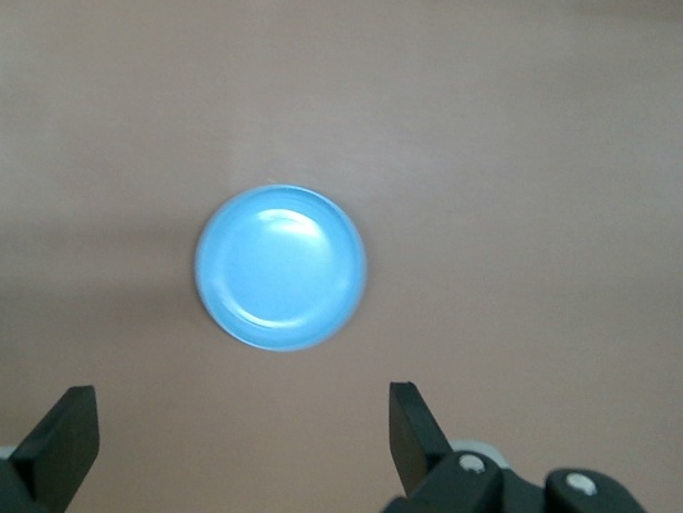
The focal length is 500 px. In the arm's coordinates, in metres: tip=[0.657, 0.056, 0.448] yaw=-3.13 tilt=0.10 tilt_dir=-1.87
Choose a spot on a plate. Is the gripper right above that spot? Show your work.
Plate: pixel (279, 253)
Spot straight below the gripper: (252, 254)
Offset right in the picture: about 0.032 m
Offset up in the picture: about 0.002 m
Picture right, in the arm's axes = (cos(yaw), sin(yaw)) = (cos(-3.13), sin(-3.13)) = (-1.000, -0.012)
Picture up, in the arm's axes = (-sin(yaw), cos(yaw)) = (0.012, -1.000)
Move = offset right * picture right + offset up * picture up = 0.032 * (-1.000, -0.012) + 0.002 * (0.012, -1.000) = (-0.032, -0.002) m
Target = tip + move = (0.657, 0.056) + (-0.032, -0.002) = (0.625, 0.054) m
Distance to move = sqrt((-0.032)^2 + (-0.002)^2) = 0.032 m
Lined up (within 0.02 m)? 0.032 >= 0.02, so no
